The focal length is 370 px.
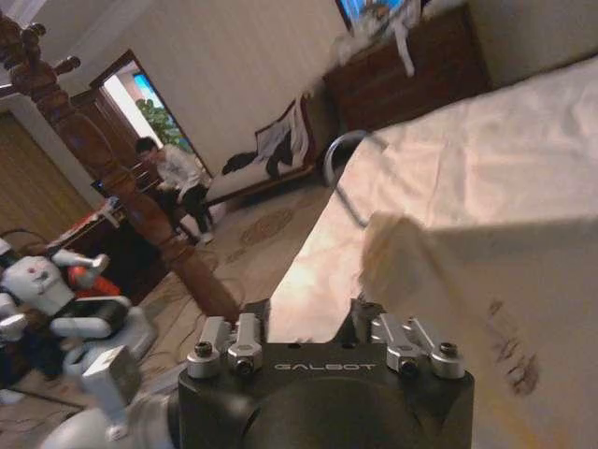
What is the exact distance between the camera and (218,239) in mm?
3710

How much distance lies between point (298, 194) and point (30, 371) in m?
2.855

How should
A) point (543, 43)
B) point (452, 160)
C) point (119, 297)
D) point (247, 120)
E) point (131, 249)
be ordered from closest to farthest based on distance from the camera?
point (452, 160)
point (119, 297)
point (543, 43)
point (131, 249)
point (247, 120)

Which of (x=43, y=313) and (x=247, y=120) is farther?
(x=247, y=120)

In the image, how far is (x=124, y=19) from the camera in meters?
4.074

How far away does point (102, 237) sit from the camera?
124.38 inches

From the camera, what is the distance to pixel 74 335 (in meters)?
2.298

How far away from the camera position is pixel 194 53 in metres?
4.006

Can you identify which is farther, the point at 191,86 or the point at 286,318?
the point at 191,86

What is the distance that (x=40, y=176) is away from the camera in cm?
460.2

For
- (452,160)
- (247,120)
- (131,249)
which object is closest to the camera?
(452,160)

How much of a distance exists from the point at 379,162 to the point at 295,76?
2645 mm

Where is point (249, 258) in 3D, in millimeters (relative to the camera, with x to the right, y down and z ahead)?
(-355, 249, 2936)

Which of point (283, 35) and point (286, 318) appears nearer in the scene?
point (286, 318)

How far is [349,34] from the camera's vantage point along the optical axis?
3.063 metres

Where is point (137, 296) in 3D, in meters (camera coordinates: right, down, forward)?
(-1.445, 0.642, 3.367)

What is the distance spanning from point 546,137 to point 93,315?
244.0 centimetres

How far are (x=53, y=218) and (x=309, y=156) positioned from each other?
11.430ft

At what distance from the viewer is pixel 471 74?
8.948ft

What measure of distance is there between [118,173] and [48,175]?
185.48 inches

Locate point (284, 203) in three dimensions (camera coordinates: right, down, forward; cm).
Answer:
(-9.7, -23.9, 364.0)

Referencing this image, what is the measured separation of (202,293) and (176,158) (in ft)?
10.184

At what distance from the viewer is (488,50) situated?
9.941 ft
